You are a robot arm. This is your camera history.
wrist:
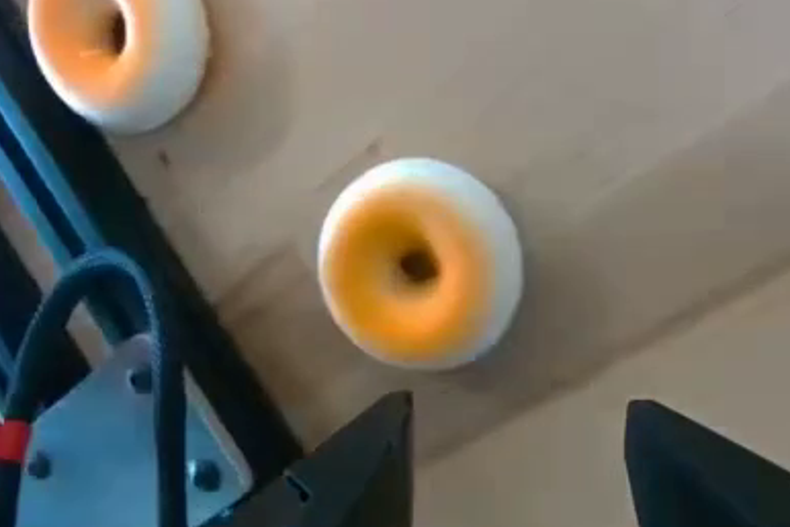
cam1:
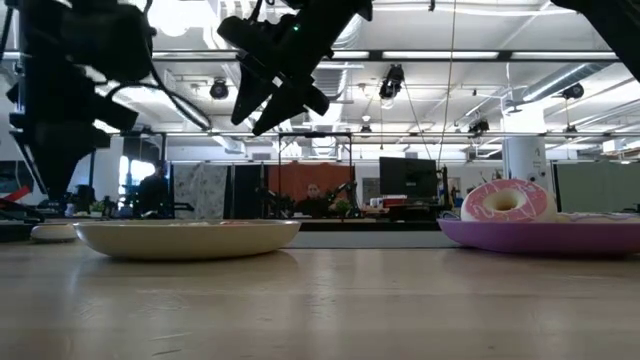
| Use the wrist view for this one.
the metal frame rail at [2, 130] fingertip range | 17.8 cm |
